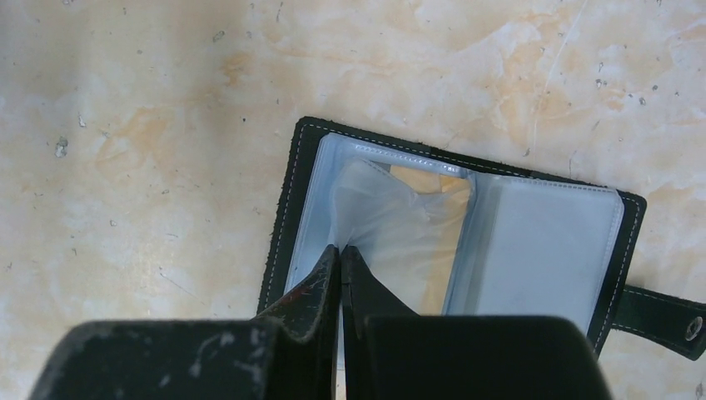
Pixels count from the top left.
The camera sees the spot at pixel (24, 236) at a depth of 0.162 metres.
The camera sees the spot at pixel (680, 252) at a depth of 0.164 metres.
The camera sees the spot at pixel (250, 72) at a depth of 0.155 metres.
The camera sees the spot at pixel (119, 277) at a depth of 0.165 metres.
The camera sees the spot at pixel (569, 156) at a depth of 0.159 metres.
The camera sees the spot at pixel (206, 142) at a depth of 0.158 metres.
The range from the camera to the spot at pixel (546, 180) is 0.160 metres.
